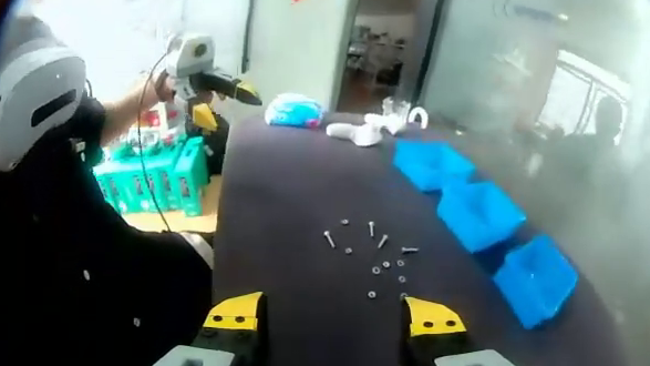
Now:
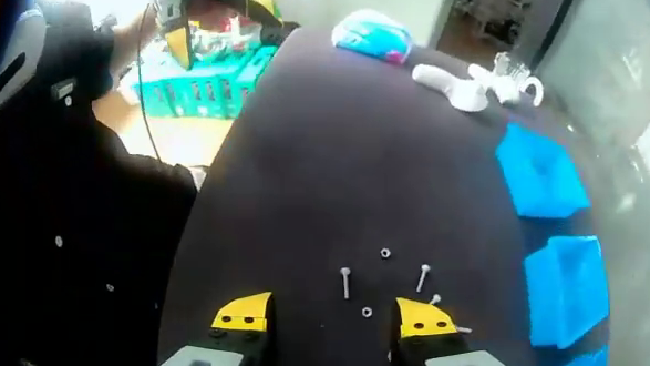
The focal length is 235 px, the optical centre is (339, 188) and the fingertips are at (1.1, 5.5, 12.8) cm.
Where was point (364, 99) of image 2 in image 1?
[302, 153]
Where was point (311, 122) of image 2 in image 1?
[275, 172]
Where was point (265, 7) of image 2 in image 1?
[251, 92]
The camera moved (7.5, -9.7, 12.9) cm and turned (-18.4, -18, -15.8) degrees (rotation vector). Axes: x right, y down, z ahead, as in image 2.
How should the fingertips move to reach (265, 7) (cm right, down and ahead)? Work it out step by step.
Same point in image 1: (251, 92)
Lens distortion: too large to triangulate
Depth by eye ≈ 17.2 cm
Right of the camera ≈ -7.4 cm
Down from the camera ≈ -17.8 cm
Offset = (right, down, depth) - fingertips = (-7.4, -17.8, 17.2) - (1.1, 5.5, 12.8) = (-8.5, -23.3, 4.4) cm
Between the fingers? no
